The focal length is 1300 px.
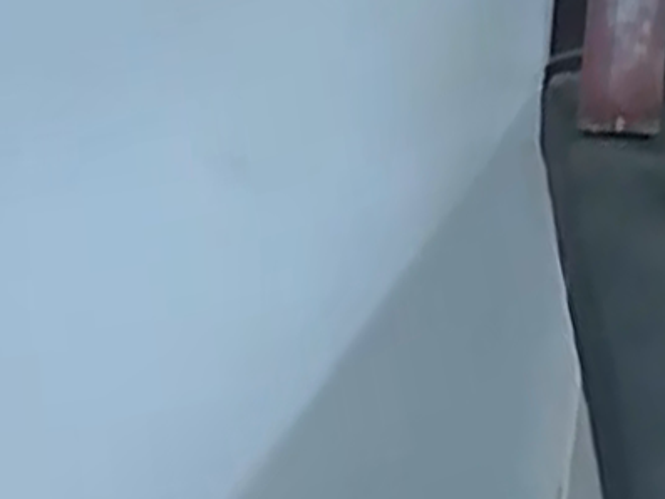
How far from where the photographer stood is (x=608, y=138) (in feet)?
2.850

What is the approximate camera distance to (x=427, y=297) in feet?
3.768

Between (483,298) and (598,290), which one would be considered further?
(483,298)

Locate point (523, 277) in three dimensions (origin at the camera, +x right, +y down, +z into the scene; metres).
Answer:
(0.165, 0.024, 1.130)

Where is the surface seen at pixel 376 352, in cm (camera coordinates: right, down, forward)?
(4.0, 9.4, 118.8)

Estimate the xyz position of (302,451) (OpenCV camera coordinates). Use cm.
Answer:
(-3.0, 20.0, 128.1)

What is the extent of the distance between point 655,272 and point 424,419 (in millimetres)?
565

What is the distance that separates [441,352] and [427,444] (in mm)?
109

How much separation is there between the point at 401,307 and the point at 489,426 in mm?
157

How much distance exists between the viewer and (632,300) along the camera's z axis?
682 mm

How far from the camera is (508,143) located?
3.451 feet

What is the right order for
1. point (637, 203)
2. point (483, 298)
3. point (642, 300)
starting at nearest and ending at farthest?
point (642, 300)
point (637, 203)
point (483, 298)

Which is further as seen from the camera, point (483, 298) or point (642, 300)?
point (483, 298)

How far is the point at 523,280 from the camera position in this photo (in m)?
1.132

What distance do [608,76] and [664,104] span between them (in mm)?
51

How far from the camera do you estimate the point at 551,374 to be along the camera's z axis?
117.0cm

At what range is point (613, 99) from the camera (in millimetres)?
863

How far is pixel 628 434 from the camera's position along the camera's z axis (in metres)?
0.544

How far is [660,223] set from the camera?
0.751 metres

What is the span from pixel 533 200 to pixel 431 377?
21.8cm

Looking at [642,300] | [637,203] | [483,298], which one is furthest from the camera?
[483,298]

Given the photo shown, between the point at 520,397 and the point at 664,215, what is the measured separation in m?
0.464
